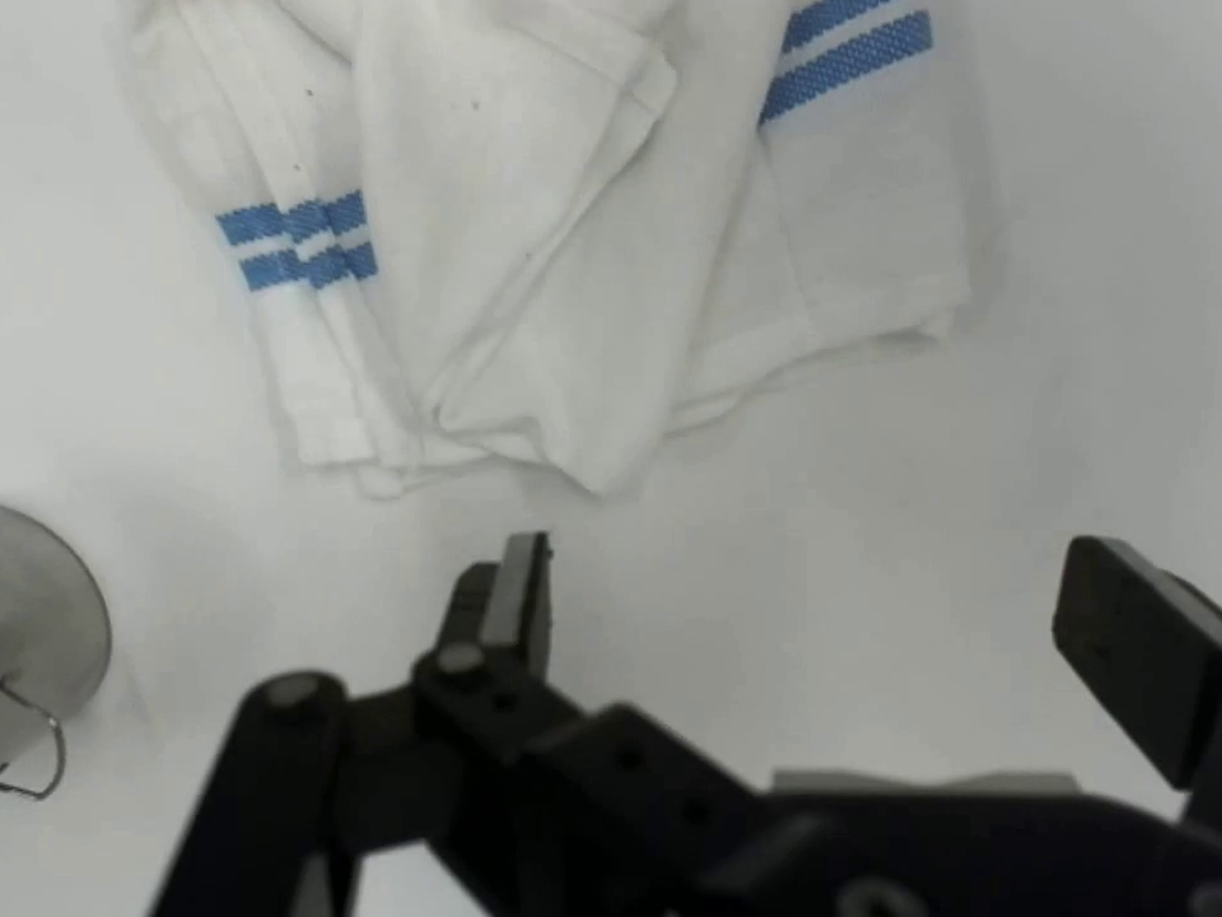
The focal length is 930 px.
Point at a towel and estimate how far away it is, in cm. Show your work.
Pixel: (572, 241)
Endpoints: (225, 249), (971, 249)
Span in the image = 971 − 225 = 746 px
Physical span ≈ 22.3 cm
Distance from the camera = focal length × physical span ÷ span in the image = 930 × 22.3 ÷ 746 = 27.8 cm
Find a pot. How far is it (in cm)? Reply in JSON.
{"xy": [13, 587], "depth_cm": 30.4}
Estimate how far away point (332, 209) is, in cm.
28.3
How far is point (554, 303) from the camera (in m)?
0.286
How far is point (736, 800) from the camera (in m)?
0.085
